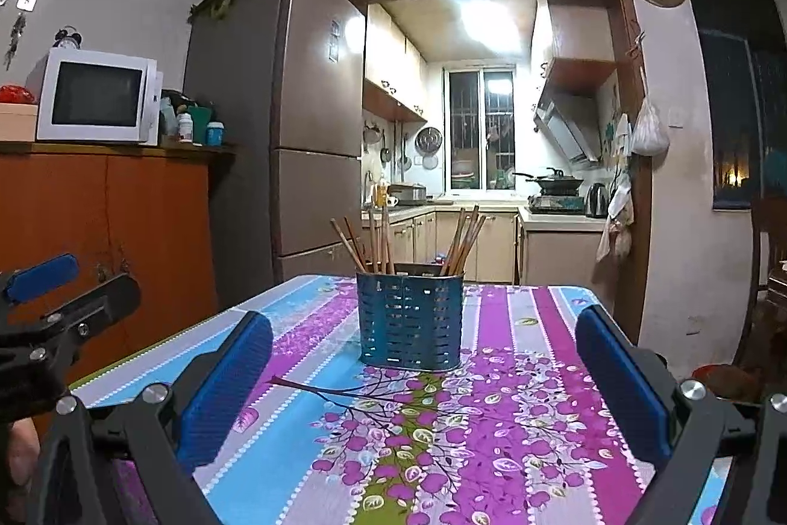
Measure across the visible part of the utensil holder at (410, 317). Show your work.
Real span ≈ 14.0 cm
Opposite edges: (359, 315), (461, 319)
Span in the image = √((461 - 359)² + (319 - 315)²) = 102 px
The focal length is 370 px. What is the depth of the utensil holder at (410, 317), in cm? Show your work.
Distance from the camera = focal length · real span / span in the image = 370 · 14.0 / 102 = 50.8 cm
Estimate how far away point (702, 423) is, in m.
0.05
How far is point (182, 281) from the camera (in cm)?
96.3
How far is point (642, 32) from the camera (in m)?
1.36
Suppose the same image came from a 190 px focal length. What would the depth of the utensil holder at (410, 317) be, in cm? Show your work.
Distance from the camera = focal length · real span / span in the image = 190 · 14.0 / 102 = 26.1 cm
